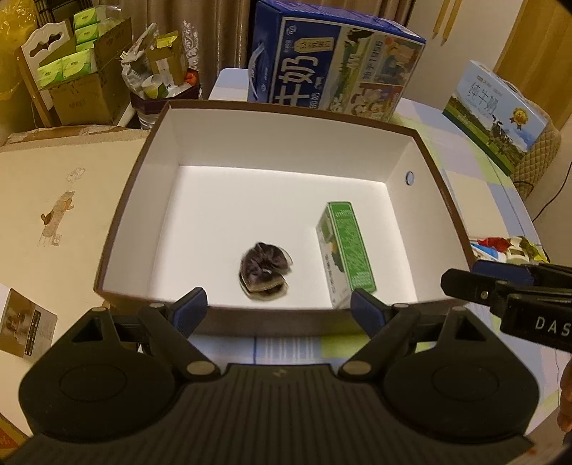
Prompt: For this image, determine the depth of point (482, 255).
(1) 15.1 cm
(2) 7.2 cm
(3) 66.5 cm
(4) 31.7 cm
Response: (4)

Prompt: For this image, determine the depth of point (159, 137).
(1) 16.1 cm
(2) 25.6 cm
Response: (2)

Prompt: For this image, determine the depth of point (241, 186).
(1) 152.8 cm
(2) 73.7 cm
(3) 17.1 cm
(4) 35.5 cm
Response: (4)

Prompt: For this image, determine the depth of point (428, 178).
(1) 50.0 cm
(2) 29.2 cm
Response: (2)

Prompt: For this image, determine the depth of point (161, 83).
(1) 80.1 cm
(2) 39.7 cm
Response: (1)

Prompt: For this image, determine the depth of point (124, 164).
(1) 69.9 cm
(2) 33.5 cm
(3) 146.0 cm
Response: (1)

